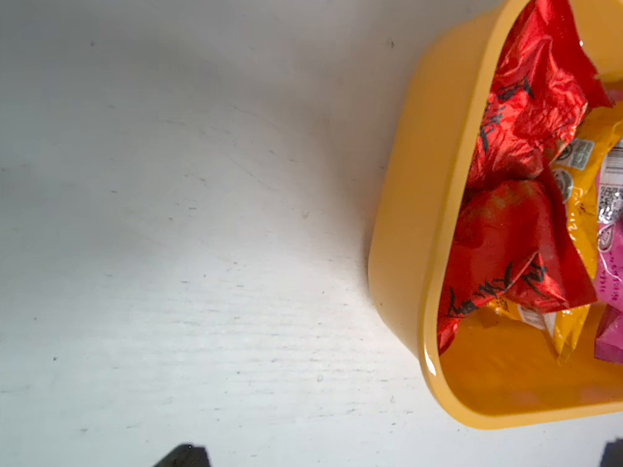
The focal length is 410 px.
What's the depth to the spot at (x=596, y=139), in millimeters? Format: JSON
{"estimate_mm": 145}
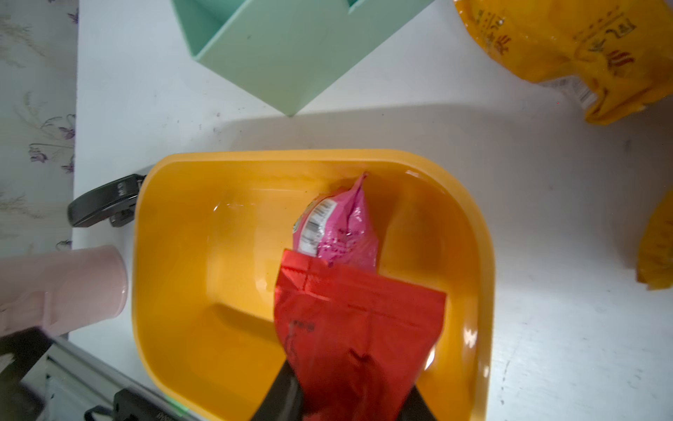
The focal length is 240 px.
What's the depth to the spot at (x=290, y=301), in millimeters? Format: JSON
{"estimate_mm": 73}
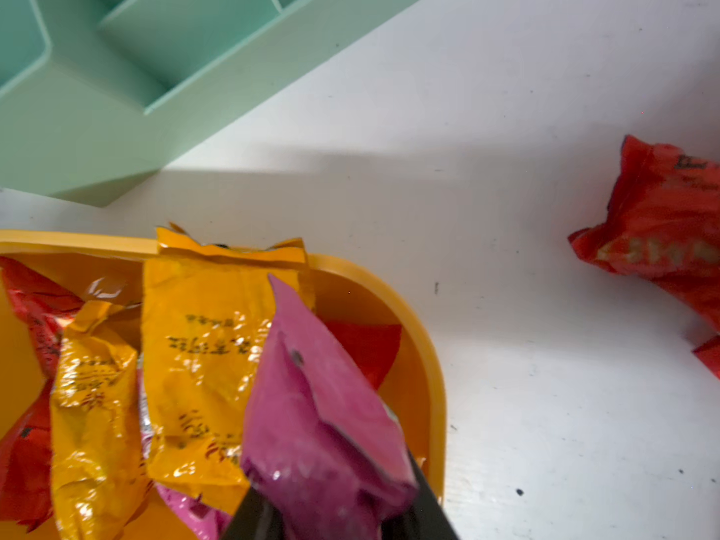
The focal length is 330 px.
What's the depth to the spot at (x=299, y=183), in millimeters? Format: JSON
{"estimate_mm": 190}
